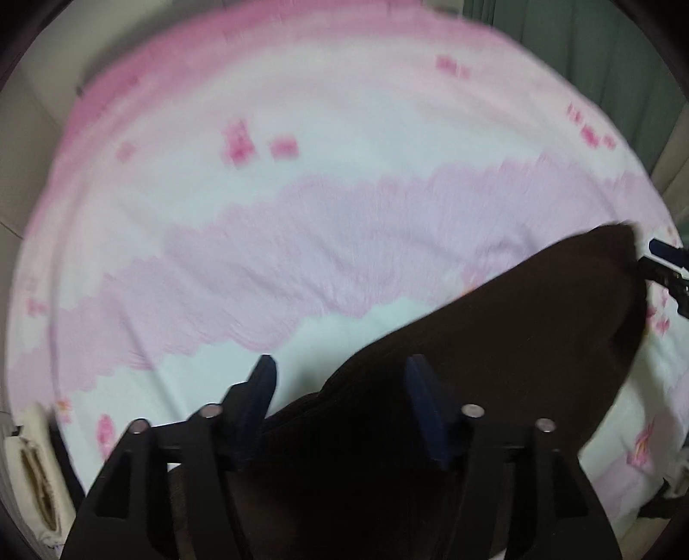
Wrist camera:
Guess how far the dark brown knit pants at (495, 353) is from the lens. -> Its depth is about 15.3 centimetres.
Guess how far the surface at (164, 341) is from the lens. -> Its depth is about 21.0 centimetres.
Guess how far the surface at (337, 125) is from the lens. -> Its depth is about 26.1 centimetres.
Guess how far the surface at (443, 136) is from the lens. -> Its depth is about 25.2 centimetres.
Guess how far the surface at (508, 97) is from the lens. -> Its depth is about 27.3 centimetres.
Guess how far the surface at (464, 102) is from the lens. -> Its depth is about 26.8 centimetres.
